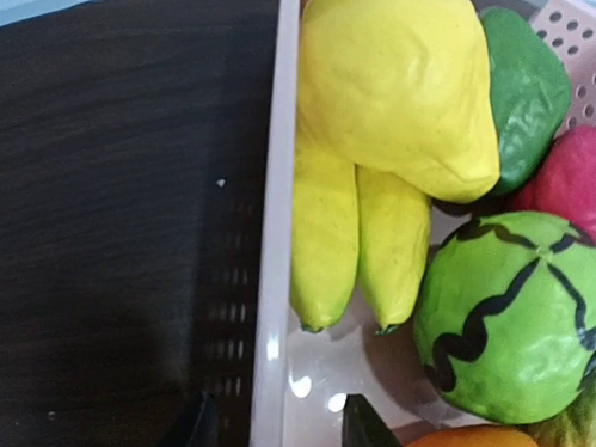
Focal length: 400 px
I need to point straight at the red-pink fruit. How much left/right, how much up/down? right by 13.2 centimetres, up by 4.1 centimetres
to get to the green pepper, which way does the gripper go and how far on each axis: right by 10.9 centimetres, up by 7.4 centimetres, forward by 9.4 centimetres
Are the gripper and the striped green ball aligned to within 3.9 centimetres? no
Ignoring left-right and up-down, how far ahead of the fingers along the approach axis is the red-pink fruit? approximately 6.3 centimetres
